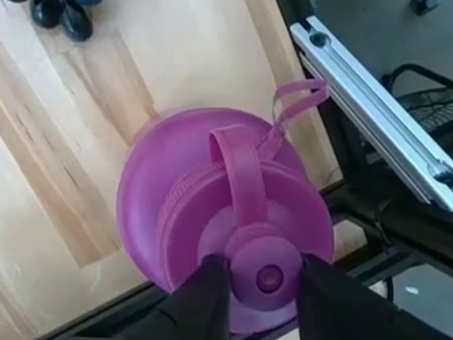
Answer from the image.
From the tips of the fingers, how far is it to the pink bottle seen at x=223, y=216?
17 millimeters

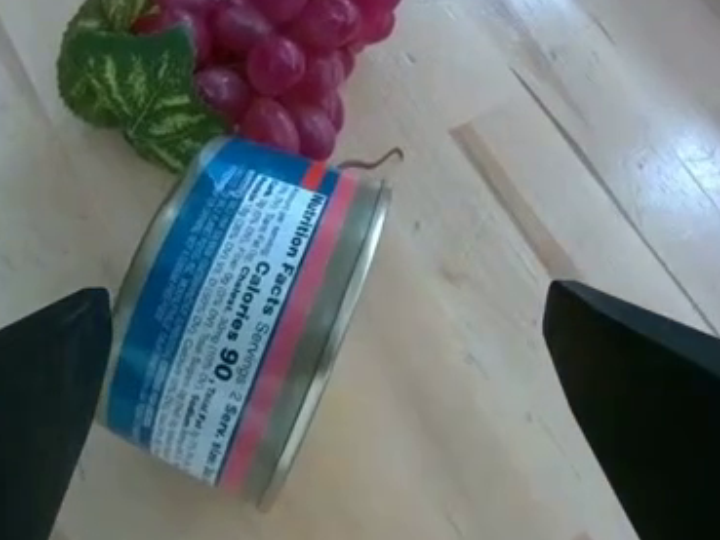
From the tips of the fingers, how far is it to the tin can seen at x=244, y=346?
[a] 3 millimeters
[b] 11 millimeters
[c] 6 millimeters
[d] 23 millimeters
d

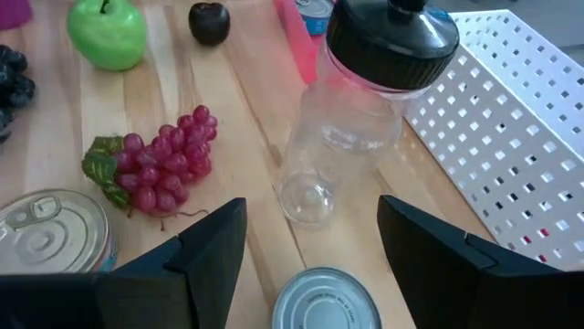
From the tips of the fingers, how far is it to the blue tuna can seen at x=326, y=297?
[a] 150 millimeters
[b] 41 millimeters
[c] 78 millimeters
a

